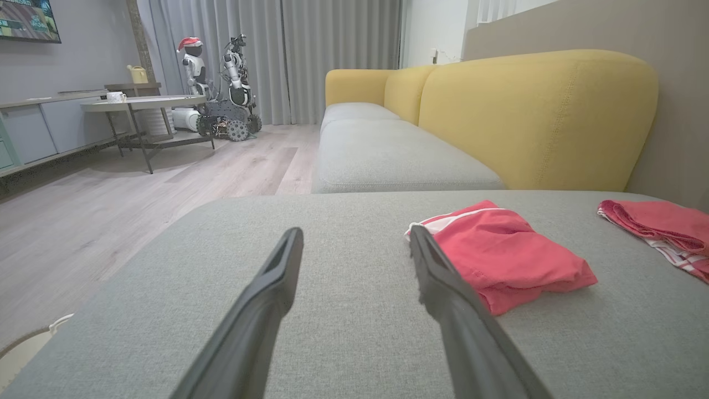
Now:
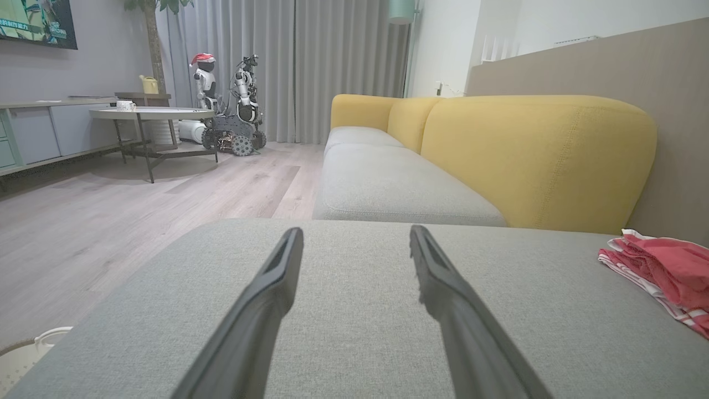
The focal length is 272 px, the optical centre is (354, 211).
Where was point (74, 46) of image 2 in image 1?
[57, 40]
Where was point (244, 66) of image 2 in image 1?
[232, 47]
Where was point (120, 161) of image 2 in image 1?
[117, 154]
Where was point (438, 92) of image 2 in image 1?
[434, 60]
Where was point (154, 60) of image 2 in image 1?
[140, 48]
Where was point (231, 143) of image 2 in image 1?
[226, 128]
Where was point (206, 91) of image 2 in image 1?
[196, 76]
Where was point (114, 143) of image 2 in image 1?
[109, 137]
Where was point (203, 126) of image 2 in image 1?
[196, 113]
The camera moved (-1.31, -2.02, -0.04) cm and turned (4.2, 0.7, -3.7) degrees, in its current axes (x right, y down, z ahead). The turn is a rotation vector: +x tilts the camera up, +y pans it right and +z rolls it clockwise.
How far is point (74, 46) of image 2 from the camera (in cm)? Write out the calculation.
In image 1: (57, 40)
Lens distortion: too large to triangulate
Estimated depth ≈ 191.9 cm
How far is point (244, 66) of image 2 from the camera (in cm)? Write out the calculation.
In image 1: (232, 47)
Lens distortion: small
With the camera's turn undone = (232, 47) rotated by (-4.2, -0.7, 3.7) degrees = (243, 65)
Parallax in x = 243 - 244 = -1 px, too small to triangulate
Estimated depth ≈ 264.5 cm
